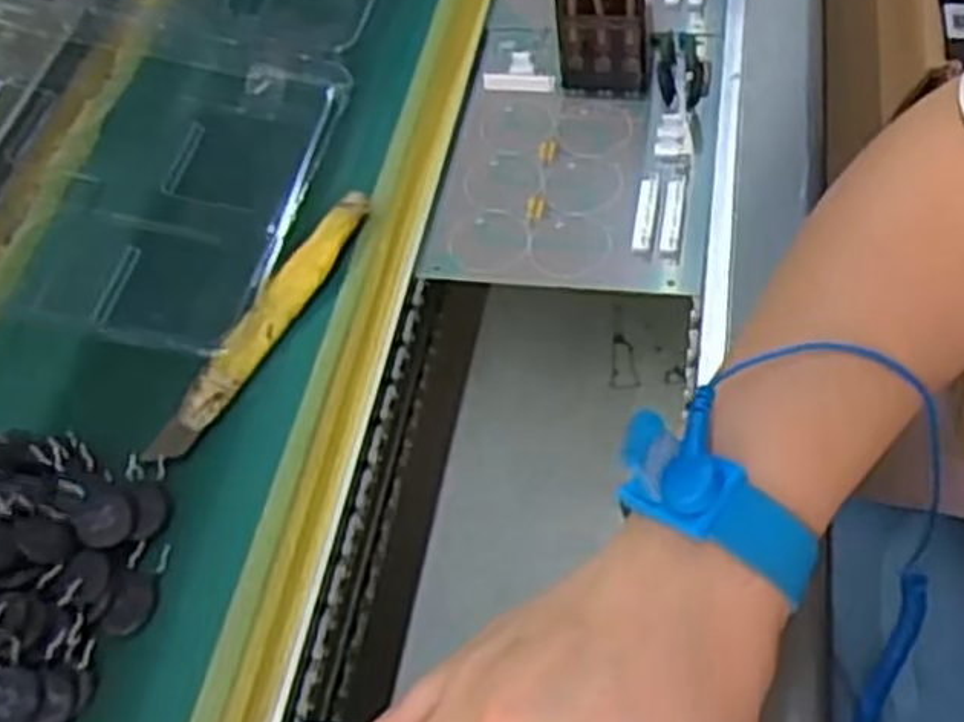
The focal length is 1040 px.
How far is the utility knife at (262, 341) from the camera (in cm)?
42.3
